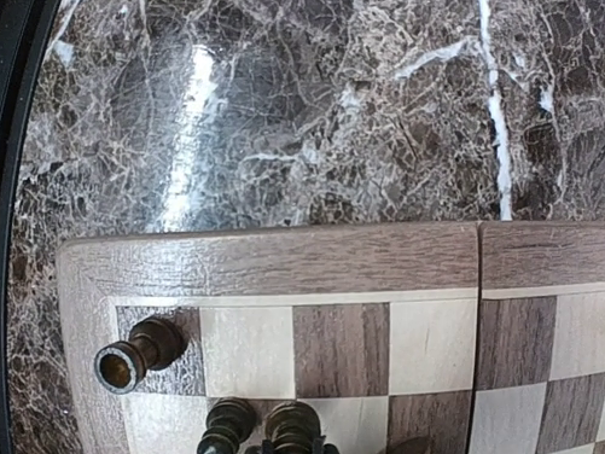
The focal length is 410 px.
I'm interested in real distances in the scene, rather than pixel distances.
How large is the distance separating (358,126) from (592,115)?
104 mm

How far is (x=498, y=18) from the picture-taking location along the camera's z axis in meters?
0.145

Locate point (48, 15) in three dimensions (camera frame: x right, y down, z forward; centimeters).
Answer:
(-11.8, -10.2, 15.3)

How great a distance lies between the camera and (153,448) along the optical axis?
0.126 meters

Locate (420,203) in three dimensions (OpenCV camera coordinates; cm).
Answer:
(4.3, -0.9, 14.7)

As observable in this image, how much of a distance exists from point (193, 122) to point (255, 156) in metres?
0.028

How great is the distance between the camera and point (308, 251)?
0.404ft

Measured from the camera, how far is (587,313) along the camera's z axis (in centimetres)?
11.9

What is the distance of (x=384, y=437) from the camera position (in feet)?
0.401

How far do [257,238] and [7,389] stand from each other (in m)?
0.153

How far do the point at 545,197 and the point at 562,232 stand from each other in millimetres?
30

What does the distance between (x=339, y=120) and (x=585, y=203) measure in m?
0.106

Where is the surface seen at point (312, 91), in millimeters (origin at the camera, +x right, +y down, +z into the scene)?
(4, -50, 148)

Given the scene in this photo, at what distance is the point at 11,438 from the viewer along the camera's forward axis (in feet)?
0.511

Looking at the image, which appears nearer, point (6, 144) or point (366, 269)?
point (366, 269)

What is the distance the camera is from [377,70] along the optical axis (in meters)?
0.147

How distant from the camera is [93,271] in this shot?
5.00 inches

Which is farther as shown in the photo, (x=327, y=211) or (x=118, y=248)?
(x=327, y=211)

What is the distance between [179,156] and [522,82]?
139mm

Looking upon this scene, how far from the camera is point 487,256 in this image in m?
0.120

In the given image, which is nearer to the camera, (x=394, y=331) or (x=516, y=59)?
(x=394, y=331)
